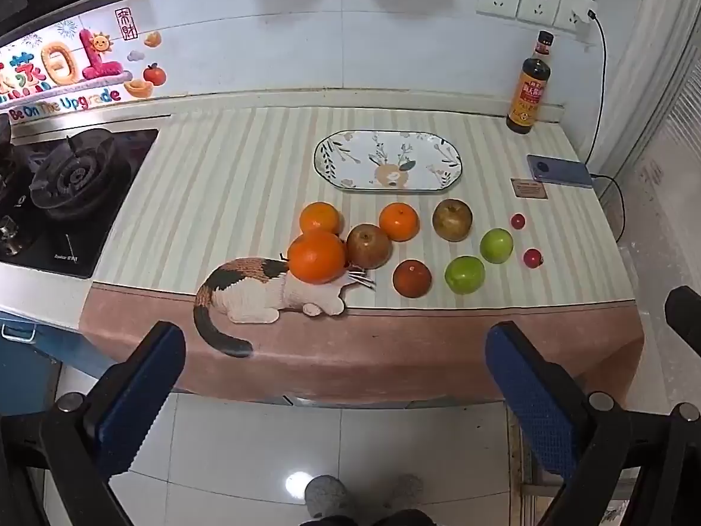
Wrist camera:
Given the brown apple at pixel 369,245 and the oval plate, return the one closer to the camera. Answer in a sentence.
I'd say the brown apple.
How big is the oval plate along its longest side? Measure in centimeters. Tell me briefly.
Around 27.8 cm, longest side.
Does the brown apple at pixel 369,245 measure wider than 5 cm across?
yes
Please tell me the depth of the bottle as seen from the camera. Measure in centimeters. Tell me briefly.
Approximately 62.8 cm.
